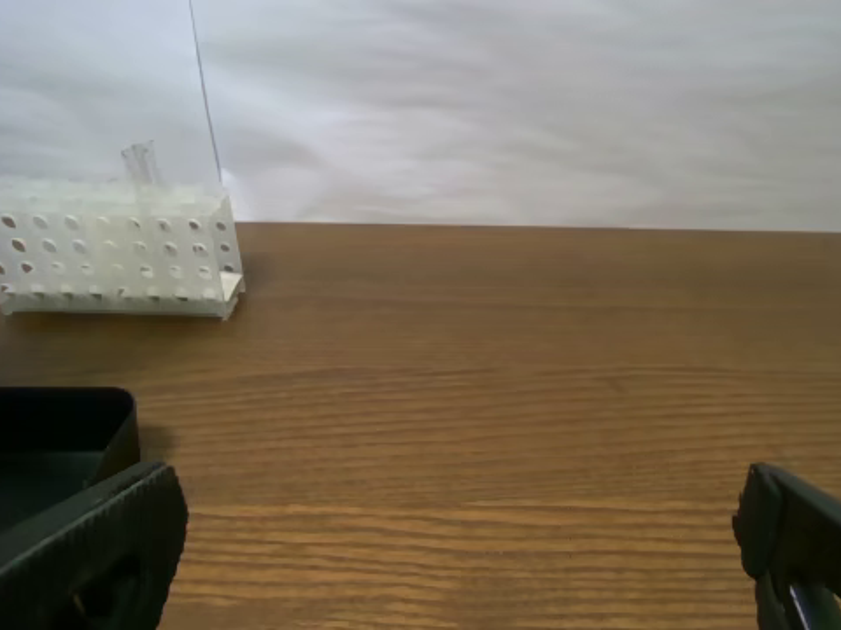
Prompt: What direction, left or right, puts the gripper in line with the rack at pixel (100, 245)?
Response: left

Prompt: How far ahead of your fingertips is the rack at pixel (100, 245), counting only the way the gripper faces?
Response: about 0.324 m

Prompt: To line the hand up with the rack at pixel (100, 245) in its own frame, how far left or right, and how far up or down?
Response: left by 0.274 m / down by 0.079 m

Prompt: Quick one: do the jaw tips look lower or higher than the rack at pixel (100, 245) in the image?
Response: lower

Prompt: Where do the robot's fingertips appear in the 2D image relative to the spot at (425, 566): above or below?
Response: above

